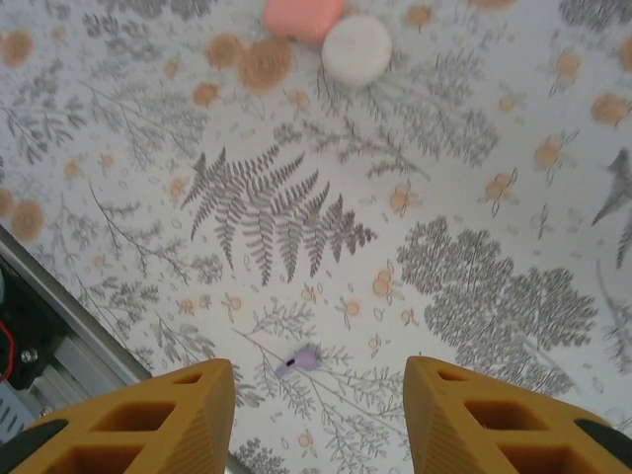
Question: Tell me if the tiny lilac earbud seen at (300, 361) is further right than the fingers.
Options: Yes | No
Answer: No

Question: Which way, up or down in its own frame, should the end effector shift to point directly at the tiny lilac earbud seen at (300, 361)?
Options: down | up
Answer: down

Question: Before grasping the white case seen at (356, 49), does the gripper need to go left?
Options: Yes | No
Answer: No

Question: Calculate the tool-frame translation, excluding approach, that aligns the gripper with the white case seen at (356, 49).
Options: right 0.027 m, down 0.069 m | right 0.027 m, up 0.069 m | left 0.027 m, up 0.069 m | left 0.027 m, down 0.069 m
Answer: right 0.027 m, up 0.069 m

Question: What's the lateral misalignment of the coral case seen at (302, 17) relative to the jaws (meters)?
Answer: left 0.011 m

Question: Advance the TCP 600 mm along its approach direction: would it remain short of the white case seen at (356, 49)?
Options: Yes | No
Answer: No

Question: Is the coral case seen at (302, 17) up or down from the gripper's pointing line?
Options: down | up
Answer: up

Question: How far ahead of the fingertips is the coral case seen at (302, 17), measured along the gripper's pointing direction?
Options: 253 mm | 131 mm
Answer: 253 mm

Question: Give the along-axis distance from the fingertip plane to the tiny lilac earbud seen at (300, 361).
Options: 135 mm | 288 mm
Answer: 135 mm

